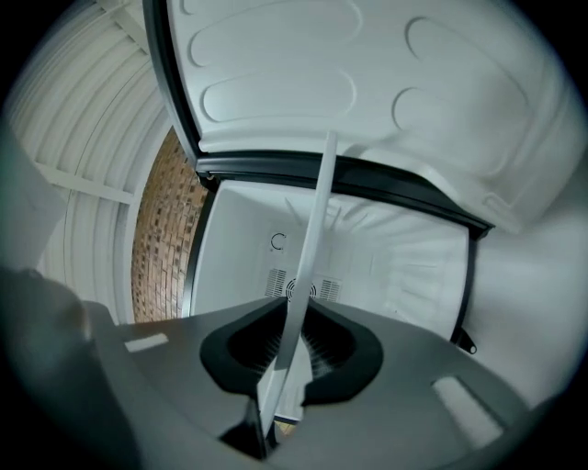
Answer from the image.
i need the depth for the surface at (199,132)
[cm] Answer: I'd estimate 11.9 centimetres.
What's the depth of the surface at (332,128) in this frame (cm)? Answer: It's about 9.1 centimetres away.
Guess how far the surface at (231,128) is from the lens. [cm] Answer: About 10.9 centimetres.
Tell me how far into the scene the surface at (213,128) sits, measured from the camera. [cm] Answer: Close to 11.1 centimetres.
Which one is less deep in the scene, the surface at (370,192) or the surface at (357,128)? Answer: That would be the surface at (357,128).
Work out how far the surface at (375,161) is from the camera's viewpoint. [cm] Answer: Close to 9.9 centimetres.
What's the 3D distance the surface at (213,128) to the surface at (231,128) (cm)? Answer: Approximately 2.3 centimetres.
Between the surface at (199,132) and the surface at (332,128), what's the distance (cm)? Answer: I get 14.3 centimetres.
